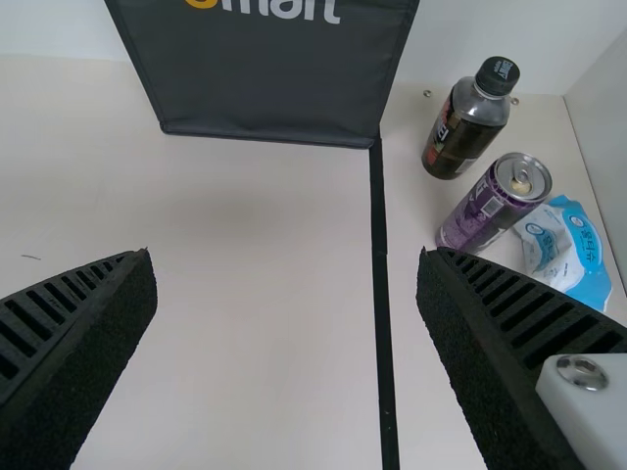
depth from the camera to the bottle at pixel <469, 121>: 17 inches
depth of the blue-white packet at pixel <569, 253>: 16 inches
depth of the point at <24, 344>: 3 inches
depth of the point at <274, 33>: 16 inches
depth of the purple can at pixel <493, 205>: 14 inches
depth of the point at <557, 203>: 19 inches
